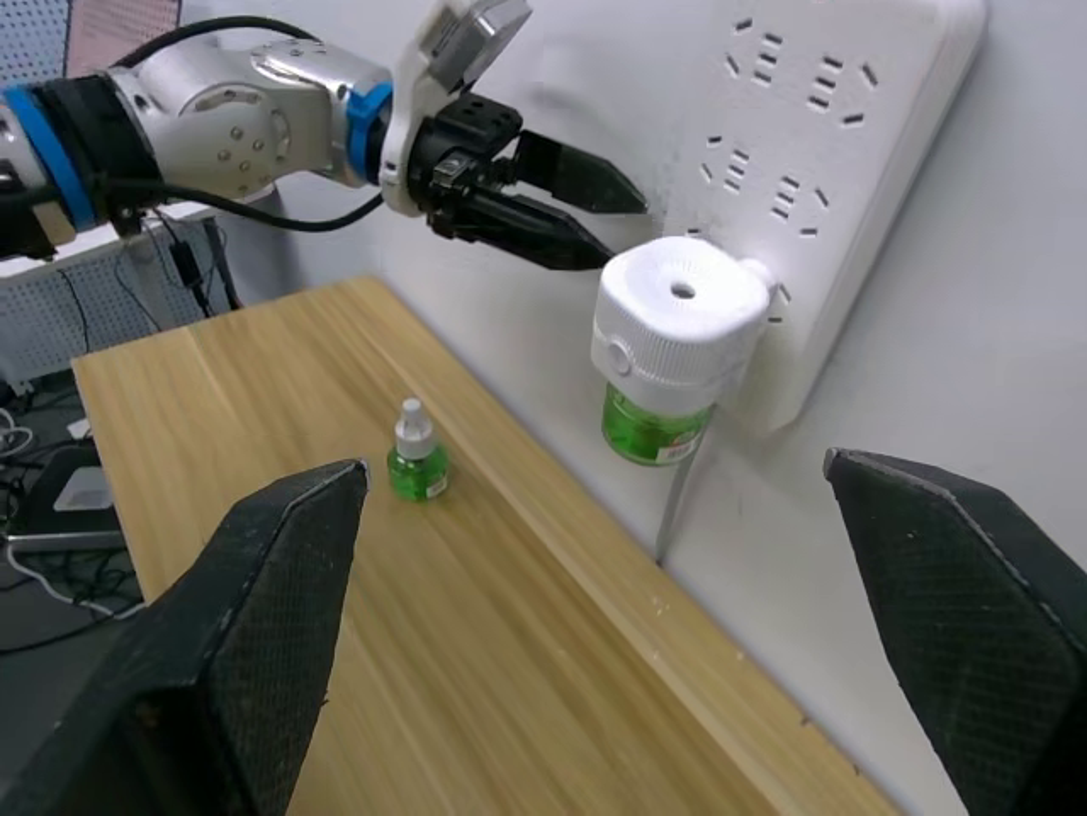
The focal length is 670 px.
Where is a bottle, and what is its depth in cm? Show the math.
Position in the image: (416, 458)
Endpoints: (391, 449), (444, 449)
Size in pixels = 444 - 391 = 53 px
Actual size ≈ 3.7 cm
Depth = focal length × actual size / size in pixels = 670 × 3.7 / 53 = 46.8 cm
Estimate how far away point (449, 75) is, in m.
0.280
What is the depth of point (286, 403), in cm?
54.6
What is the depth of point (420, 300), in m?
0.648
